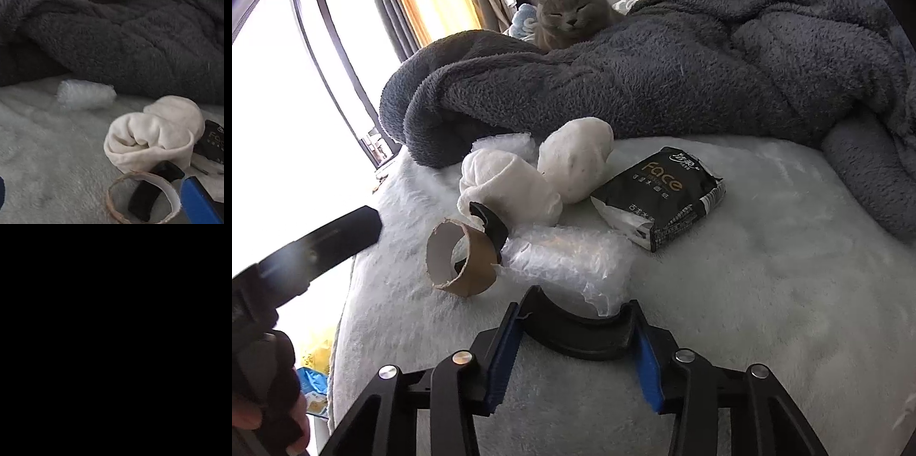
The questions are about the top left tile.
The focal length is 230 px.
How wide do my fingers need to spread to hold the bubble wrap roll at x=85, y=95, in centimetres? Around 3.1 centimetres, I'd say.
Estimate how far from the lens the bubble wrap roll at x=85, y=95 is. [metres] Its depth is about 0.243 metres.
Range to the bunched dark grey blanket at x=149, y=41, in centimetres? The camera is 31.0 centimetres from the bunched dark grey blanket at x=149, y=41.
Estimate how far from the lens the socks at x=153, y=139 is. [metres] It's about 0.174 metres away.
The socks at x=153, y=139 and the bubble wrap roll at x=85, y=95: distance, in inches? Around 3.8 inches, point to point.
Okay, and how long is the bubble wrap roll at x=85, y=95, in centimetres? around 6.6 centimetres
